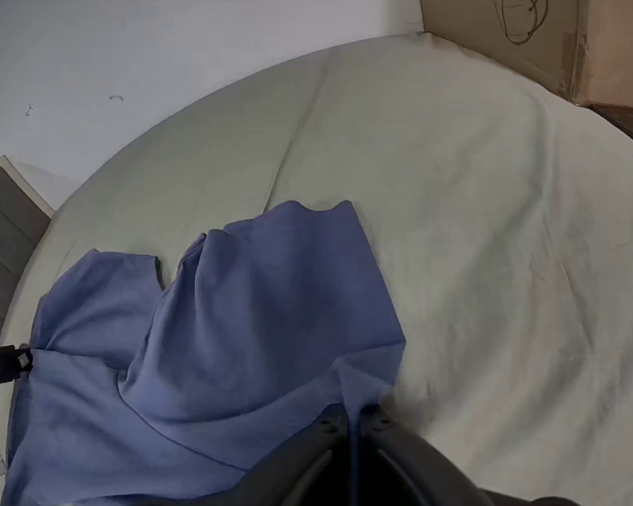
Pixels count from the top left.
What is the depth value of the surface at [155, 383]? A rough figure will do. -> 15 cm
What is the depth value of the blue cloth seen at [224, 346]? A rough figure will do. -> 15 cm
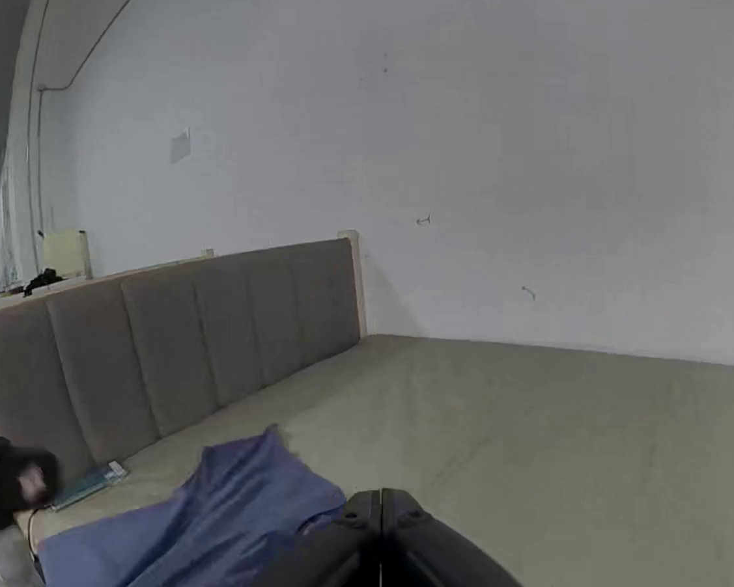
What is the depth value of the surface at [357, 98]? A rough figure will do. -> 121 cm
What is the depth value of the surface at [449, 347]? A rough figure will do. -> 108 cm
